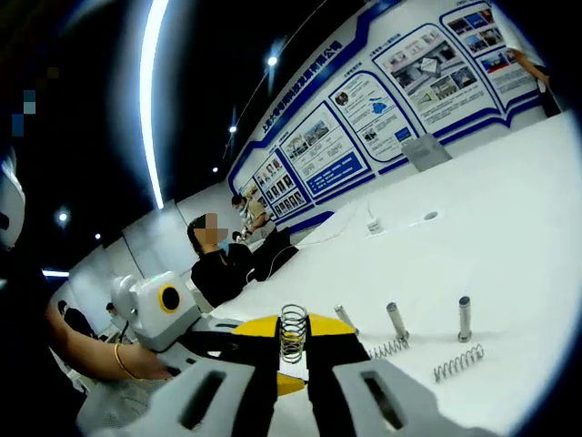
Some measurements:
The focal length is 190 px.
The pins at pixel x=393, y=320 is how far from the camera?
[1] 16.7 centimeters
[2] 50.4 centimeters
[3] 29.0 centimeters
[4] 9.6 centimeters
[1]
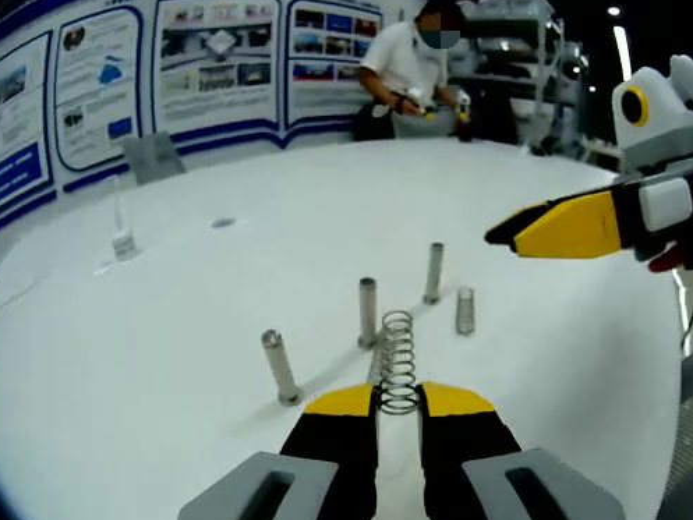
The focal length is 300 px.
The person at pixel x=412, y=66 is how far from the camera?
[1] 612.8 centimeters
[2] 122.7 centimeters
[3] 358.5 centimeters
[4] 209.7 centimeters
[2]
